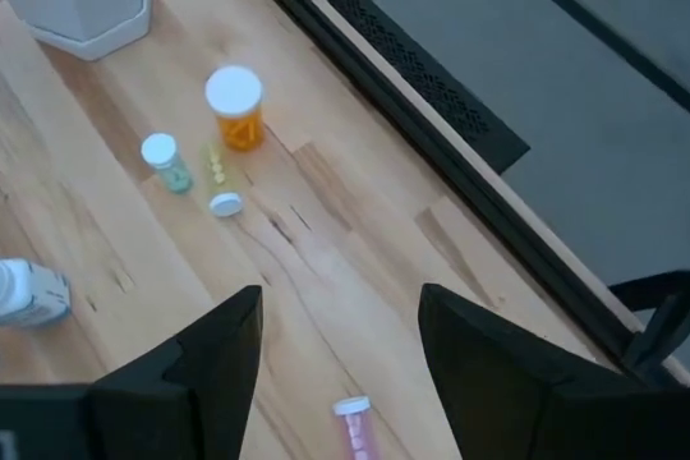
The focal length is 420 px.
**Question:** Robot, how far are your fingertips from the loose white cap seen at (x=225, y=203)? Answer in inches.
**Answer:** 10.0 in

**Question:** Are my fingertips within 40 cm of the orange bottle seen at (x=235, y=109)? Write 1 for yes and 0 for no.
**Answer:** 1

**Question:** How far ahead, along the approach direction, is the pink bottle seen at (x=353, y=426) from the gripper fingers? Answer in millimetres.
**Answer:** 145 mm

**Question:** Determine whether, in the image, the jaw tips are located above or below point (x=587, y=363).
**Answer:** Above

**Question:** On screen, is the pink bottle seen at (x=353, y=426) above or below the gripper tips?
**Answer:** Below

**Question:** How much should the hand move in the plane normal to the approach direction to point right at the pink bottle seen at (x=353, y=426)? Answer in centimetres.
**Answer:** Right: 2.6 cm; down: 18.9 cm

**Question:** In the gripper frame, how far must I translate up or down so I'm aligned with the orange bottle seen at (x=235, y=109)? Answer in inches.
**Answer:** Up: 1.3 in

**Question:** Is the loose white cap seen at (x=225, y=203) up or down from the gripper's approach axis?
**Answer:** Down

